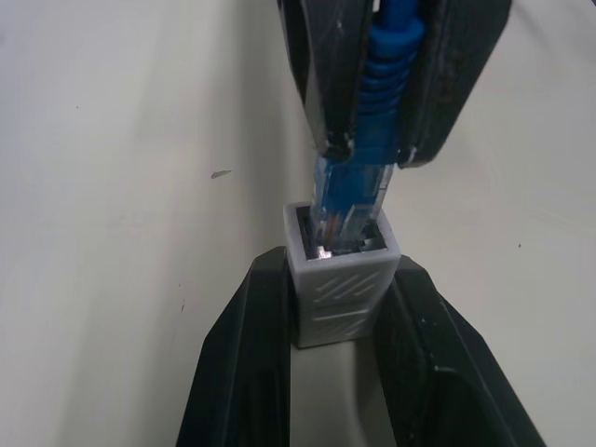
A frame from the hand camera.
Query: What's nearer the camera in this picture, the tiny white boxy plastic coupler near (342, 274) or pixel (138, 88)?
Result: The tiny white boxy plastic coupler near (342, 274).
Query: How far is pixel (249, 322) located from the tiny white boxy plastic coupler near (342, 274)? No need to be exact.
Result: About 2 centimetres.
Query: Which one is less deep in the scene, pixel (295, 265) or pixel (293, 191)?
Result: Pixel (295, 265).
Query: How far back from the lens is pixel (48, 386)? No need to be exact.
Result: About 9 centimetres.
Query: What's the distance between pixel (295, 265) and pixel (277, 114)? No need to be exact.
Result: About 9 centimetres.
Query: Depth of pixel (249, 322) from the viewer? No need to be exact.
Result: About 6 centimetres.
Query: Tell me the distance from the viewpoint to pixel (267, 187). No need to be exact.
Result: About 12 centimetres.
